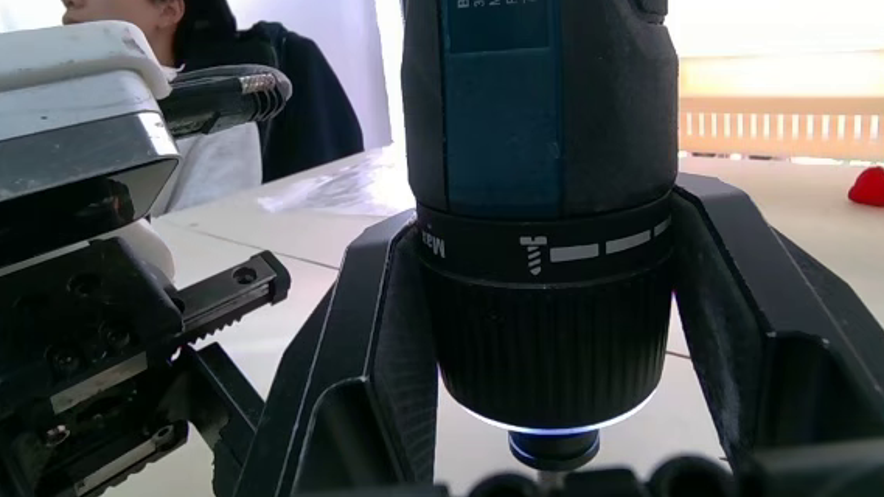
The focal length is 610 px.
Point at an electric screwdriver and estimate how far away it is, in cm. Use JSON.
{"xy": [541, 66], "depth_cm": 7.0}
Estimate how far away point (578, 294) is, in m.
0.077
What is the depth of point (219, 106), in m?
0.116
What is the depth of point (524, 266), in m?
0.076
